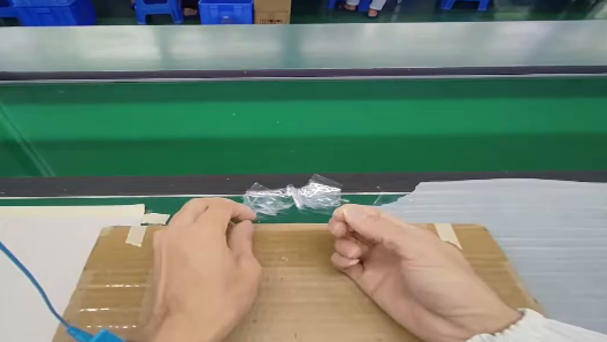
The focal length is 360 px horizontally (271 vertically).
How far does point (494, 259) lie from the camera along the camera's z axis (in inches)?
13.52

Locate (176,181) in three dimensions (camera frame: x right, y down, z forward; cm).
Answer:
(-14.1, 1.5, 37.9)

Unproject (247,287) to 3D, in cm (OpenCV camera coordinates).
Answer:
(-3.8, 10.3, 23.9)

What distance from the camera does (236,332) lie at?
260 millimetres

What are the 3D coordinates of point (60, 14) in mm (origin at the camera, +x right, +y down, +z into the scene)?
(-2069, -1760, 2725)

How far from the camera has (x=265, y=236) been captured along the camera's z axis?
329 mm

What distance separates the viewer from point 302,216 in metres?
0.366

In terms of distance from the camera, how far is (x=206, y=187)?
1.222 ft

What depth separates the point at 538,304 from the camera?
0.314m

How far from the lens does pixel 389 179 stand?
421mm

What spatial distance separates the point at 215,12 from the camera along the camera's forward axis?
2.641 m

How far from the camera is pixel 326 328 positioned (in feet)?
0.892
